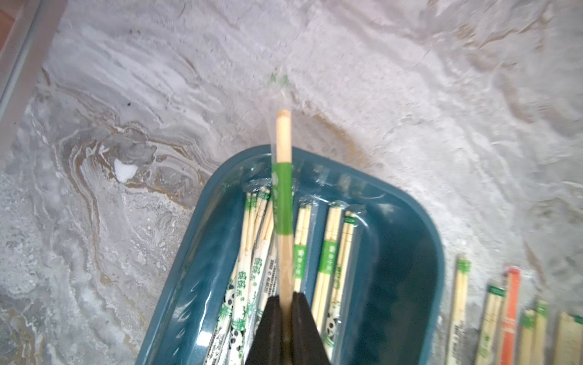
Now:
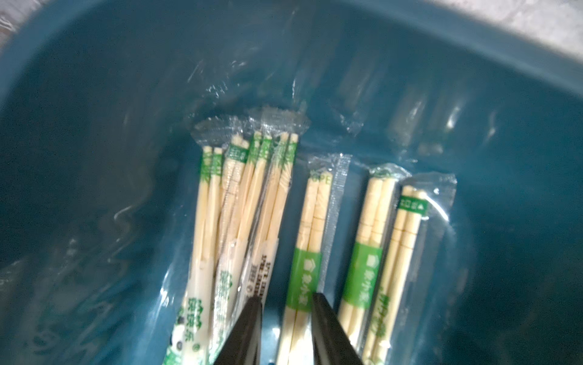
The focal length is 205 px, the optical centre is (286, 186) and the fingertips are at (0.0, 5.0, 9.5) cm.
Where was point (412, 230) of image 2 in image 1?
[350, 232]
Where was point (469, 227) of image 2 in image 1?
[375, 228]
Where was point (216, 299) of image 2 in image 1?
[252, 273]
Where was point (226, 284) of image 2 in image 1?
[258, 265]
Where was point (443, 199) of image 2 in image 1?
[363, 216]
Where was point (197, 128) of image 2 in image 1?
[244, 185]
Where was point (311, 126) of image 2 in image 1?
[300, 182]
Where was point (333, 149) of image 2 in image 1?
[311, 193]
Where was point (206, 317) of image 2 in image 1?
[247, 283]
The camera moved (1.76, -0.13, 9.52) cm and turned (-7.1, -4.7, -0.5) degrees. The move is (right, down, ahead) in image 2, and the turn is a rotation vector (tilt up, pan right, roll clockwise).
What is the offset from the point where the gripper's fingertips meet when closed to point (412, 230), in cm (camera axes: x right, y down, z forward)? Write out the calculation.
In image 1: (350, 232)
Lens distortion: small
Corrected for the turn = (350, 232) rotated by (7.1, 4.7, 0.5) degrees = (367, 207)
Shift in x = 367 - 412 = -45 px
Pixels from centre = 367 - 286 = 81 px
Depth = (focal length * move right - pixels from centre * move ahead) / shift = (205 * 1.76 - 81 * 9.52) / (-45) = (360.8 - 771.12) / (-45) = -410.32 / (-45) = 9.1 cm
Right of the camera ~ 5.6 cm
Down from the camera ~ 1.8 cm
Offset = (right, down, depth) - fingertips = (5.6, 1.8, 9.1) - (0.0, 5.0, 9.5) = (5.6, -3.2, -0.4) cm
Would the fingertips close on that exact spot? no
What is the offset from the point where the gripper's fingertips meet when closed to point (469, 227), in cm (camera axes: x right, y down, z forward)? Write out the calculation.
In image 1: (375, 228)
Lens distortion: small
Corrected for the turn = (375, 228) rotated by (7.1, 4.7, 0.5) degrees = (394, 204)
Shift in x = 394 - 469 = -75 px
Pixels from centre = 394 - 286 = 108 px
Depth = (focal length * move right - pixels from centre * move ahead) / shift = (205 * 1.76 - 108 * 9.52) / (-75) = (360.8 - 1028.16) / (-75) = -667.36 / (-75) = 8.9 cm
Right of the camera ~ 8.0 cm
Down from the camera ~ 1.6 cm
Offset = (right, down, depth) - fingertips = (8.0, 1.6, 8.9) - (0.0, 5.0, 9.5) = (8.0, -3.4, -0.6) cm
Would the fingertips close on that exact spot? no
